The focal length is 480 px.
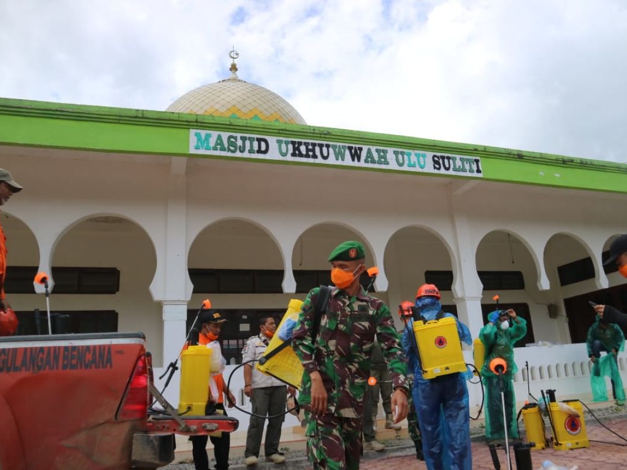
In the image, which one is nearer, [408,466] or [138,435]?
[138,435]

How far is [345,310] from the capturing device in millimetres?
2826

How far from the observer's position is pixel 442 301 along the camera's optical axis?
1124 centimetres

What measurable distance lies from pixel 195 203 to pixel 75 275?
3.27 metres

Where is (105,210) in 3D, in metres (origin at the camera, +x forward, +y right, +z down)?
(7.09, -3.03, -0.36)

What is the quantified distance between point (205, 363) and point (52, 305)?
6590mm

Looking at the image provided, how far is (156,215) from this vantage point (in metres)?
7.21

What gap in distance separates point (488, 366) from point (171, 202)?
4.91 metres

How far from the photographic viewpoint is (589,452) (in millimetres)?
4665

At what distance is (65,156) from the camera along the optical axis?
22.7 feet

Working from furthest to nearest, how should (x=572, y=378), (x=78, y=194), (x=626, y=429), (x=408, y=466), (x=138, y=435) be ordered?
(x=572, y=378)
(x=78, y=194)
(x=626, y=429)
(x=408, y=466)
(x=138, y=435)

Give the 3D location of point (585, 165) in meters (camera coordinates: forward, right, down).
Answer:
(8.83, 5.10, -1.31)

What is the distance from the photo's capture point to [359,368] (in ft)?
9.14

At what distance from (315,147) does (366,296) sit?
14.9 ft

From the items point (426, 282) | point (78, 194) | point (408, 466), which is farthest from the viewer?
point (426, 282)

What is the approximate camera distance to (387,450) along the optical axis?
17.6 feet

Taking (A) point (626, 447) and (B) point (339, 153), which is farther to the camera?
(B) point (339, 153)

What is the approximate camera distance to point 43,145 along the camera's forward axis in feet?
20.0

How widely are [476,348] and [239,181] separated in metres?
4.32

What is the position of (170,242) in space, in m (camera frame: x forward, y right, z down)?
(7.02, -2.07, 0.11)

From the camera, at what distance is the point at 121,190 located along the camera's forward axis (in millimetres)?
7199

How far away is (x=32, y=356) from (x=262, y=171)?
5.54 m
